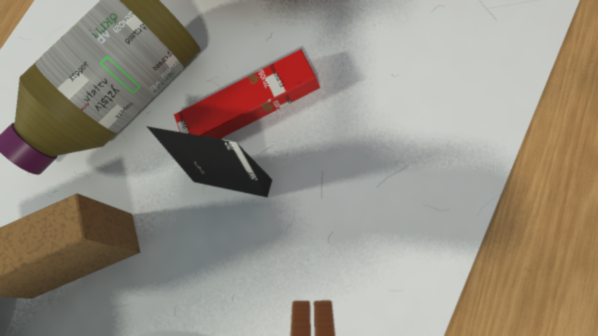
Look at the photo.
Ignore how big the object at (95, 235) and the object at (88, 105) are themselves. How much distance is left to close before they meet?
3.6 centimetres
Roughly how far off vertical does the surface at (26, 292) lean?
0 degrees
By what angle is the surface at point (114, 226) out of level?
90 degrees
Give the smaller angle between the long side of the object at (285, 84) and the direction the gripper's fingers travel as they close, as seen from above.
23 degrees
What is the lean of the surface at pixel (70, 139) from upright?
12 degrees
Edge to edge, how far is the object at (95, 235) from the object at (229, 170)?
4.1 centimetres
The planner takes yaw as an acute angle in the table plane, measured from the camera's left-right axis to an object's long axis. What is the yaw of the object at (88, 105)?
45 degrees
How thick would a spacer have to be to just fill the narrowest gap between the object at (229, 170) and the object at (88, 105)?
4.4 centimetres
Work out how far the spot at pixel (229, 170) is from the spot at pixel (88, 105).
8.6 centimetres
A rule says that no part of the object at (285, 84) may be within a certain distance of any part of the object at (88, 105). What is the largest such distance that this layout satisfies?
1.8 centimetres
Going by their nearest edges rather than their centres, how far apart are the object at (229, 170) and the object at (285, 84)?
0.9 centimetres
